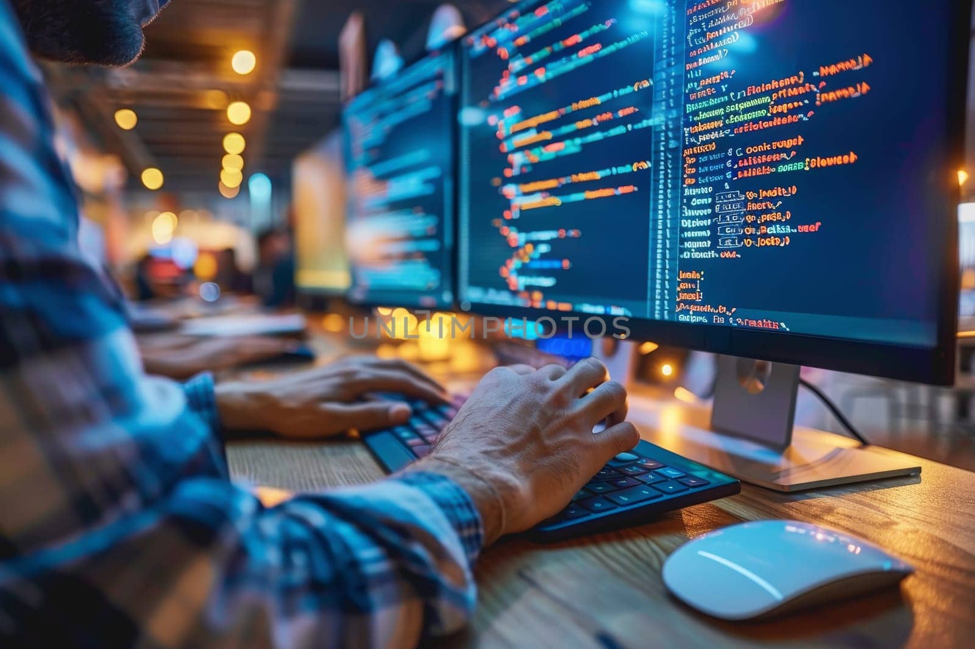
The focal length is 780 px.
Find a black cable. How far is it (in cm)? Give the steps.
Location: (833, 410)
Edges: (802, 378), (868, 445)
Apparent size = √((868 - 802)² + (445 - 378)²) = 94 px
Actual size ≈ 8.0 cm
Depth = focal length × actual size / apparent size = 780 × 8.0 / 94 = 66.4 cm
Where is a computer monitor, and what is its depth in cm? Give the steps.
Location: (404, 185)
Edges: (396, 304), (415, 63)
Apparent size = √((415 - 396)² + (304 - 63)²) = 242 px
Actual size ≈ 32.1 cm
Depth = focal length × actual size / apparent size = 780 × 32.1 / 242 = 103.5 cm
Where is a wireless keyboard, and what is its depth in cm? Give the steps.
Location: (597, 500)
Edges: (363, 436), (737, 491)
Apparent size = √((737 - 363)² + (491 - 436)²) = 378 px
Actual size ≈ 23.8 cm
Depth = focal length × actual size / apparent size = 780 × 23.8 / 378 = 49.1 cm
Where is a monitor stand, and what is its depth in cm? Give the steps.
Location: (763, 434)
Edges: (633, 399), (918, 475)
Apparent size = √((918 - 633)² + (475 - 399)²) = 295 px
Actual size ≈ 22.7 cm
Depth = focal length × actual size / apparent size = 780 × 22.7 / 295 = 60.0 cm
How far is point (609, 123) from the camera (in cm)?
65.6
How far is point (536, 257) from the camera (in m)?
0.755
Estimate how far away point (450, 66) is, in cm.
88.5
